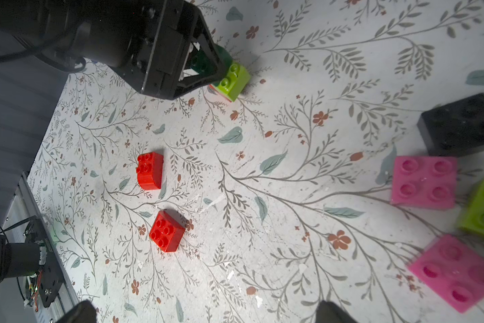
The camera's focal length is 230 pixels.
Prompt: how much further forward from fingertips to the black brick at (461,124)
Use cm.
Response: ~8.9 cm.

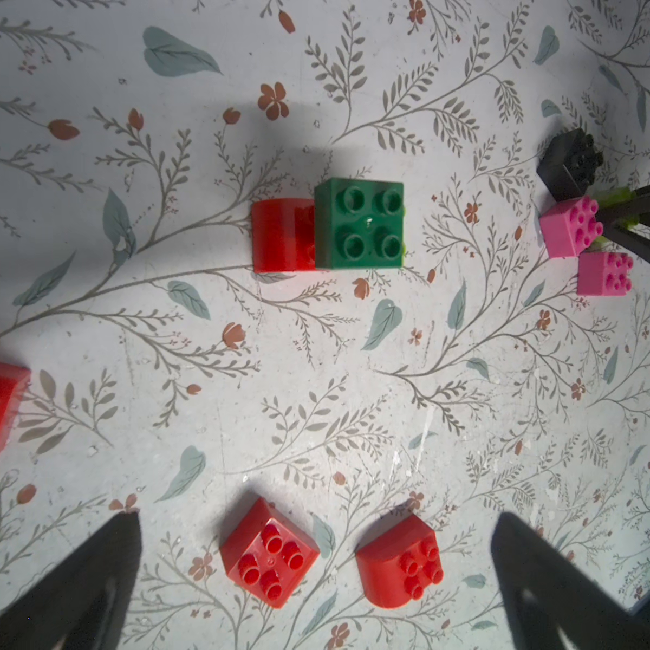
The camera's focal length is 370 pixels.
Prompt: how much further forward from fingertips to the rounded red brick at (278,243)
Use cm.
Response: ~10.4 cm.

